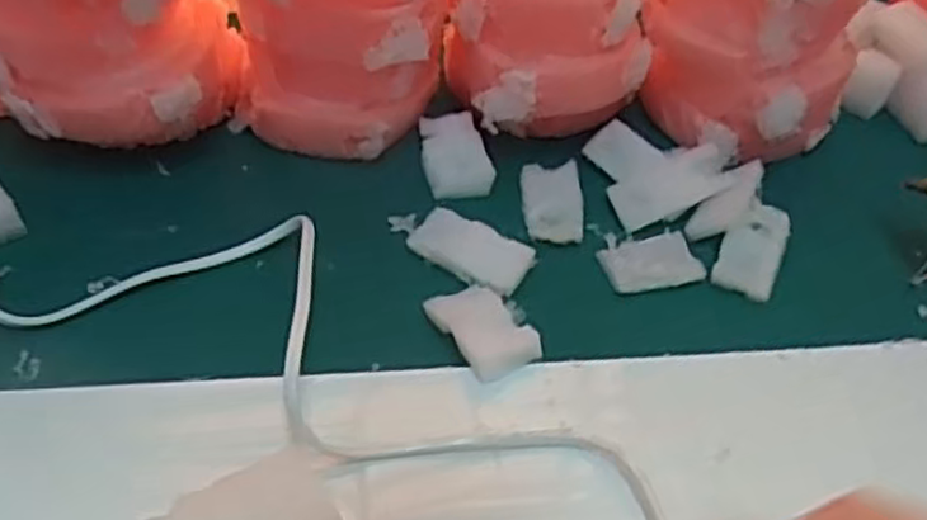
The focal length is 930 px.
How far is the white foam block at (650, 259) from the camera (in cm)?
43.4
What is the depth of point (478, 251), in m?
0.422
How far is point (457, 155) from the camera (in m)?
0.467
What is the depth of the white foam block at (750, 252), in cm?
44.4
